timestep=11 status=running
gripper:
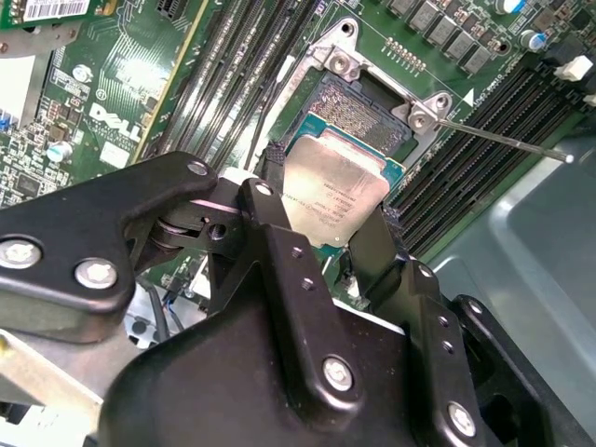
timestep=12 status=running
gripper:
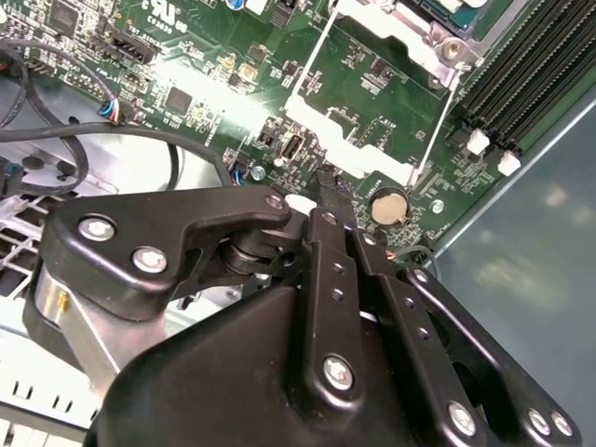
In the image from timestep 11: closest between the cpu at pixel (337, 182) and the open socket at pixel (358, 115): The cpu.
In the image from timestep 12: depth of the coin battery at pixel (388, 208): 20.2 centimetres.
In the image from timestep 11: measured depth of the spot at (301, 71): 16.8 centimetres.
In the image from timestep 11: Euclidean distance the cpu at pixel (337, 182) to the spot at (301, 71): 6.0 centimetres.
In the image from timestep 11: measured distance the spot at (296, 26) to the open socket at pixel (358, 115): 4.9 centimetres.
